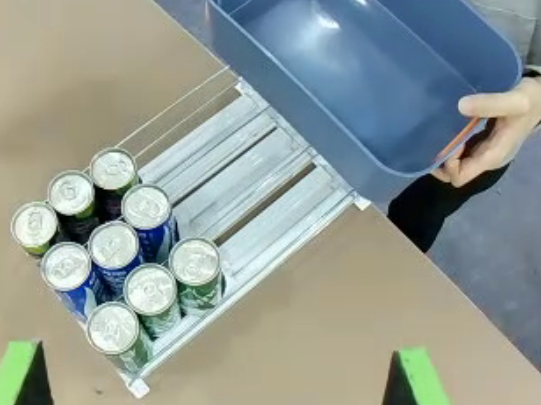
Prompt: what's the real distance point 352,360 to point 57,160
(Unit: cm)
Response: about 45.8 centimeters

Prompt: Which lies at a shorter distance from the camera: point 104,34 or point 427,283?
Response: point 427,283

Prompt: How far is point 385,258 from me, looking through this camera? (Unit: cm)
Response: about 78.3 centimeters

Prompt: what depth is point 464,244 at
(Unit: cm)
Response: about 178.2 centimeters

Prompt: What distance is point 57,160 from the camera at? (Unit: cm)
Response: about 80.6 centimeters

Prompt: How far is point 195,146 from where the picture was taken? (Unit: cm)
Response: about 82.1 centimeters

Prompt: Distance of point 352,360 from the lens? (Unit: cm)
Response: about 73.0 centimeters

